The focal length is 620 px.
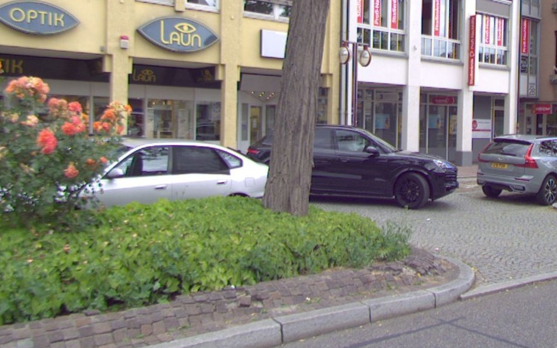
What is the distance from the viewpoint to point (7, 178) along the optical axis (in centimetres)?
533

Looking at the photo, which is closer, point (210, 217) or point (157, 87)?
point (210, 217)

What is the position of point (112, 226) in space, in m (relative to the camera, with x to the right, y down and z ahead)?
(-1.40, 0.44, 5.72)

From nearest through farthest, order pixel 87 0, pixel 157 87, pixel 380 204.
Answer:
1. pixel 380 204
2. pixel 87 0
3. pixel 157 87

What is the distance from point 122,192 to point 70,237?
3.82 meters

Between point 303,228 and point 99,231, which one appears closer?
point 99,231

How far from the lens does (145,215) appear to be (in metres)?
6.19

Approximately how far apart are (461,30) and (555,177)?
11.6m

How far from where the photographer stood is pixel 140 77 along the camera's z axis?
65.6ft

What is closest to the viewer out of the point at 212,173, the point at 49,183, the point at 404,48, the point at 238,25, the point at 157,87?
the point at 49,183

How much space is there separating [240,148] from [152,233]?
506 cm

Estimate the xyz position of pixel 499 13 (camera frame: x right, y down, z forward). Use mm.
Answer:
(9519, -6711, 25220)

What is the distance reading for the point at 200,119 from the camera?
22.9 m

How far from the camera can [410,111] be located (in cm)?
2280

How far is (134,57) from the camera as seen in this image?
18.4 meters

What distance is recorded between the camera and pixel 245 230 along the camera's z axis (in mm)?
5976

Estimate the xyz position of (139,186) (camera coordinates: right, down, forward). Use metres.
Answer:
(-1.94, 0.15, 9.30)

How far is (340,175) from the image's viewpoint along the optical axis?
13.2 meters

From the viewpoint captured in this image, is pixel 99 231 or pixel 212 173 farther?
pixel 212 173

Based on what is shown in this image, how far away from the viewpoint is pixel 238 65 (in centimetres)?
1907

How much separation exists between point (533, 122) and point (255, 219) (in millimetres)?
28465

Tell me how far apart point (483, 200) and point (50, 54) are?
12461 millimetres

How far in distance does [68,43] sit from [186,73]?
4605 millimetres
